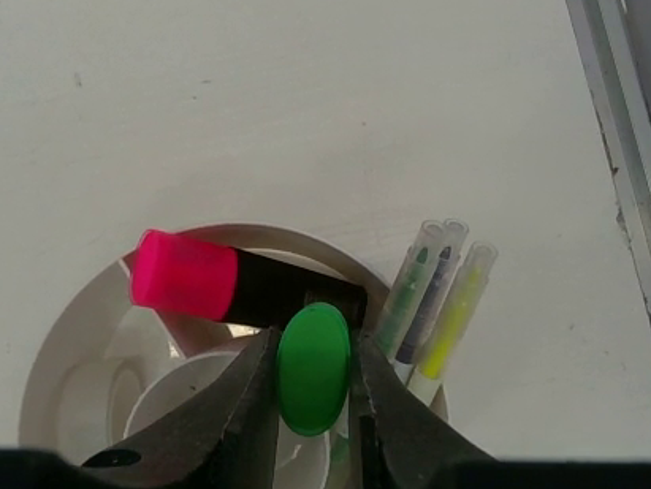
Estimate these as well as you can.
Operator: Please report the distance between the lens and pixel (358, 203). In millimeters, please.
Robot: Close to 314 millimeters.
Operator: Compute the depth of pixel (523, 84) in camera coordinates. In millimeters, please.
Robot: 324 millimeters.
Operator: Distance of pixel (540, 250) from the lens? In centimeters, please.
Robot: I'd estimate 31.4 centimeters.
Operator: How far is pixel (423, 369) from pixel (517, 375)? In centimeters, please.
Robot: Roughly 12.9 centimeters in a straight line.
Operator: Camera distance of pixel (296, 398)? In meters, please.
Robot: It's about 0.129 meters away.
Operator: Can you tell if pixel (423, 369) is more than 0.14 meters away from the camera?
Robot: Yes.
